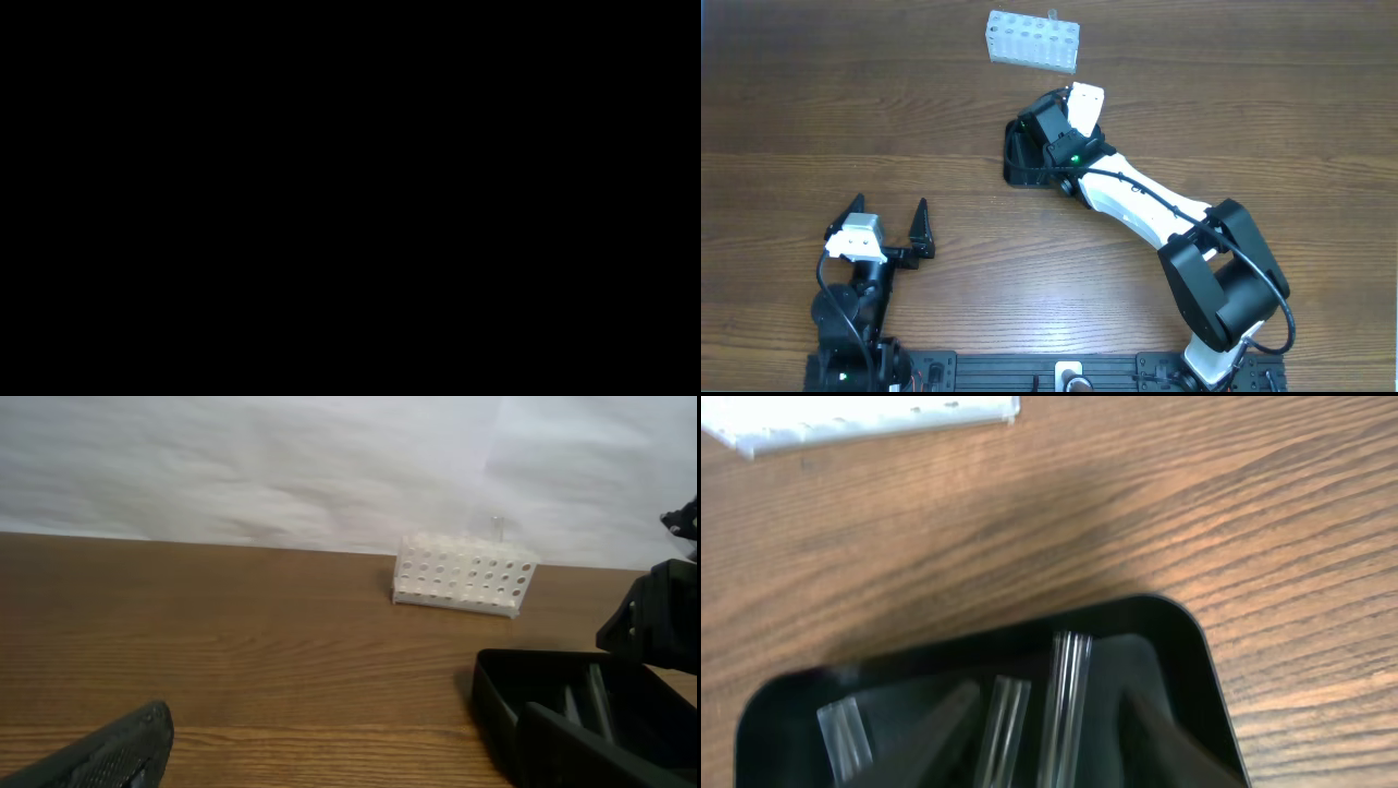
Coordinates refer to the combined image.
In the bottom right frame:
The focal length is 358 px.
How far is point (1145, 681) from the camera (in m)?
0.168
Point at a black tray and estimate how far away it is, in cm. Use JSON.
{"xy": [1196, 657], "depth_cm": 13.9}
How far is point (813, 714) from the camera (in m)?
0.166
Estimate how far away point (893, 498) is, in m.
0.213
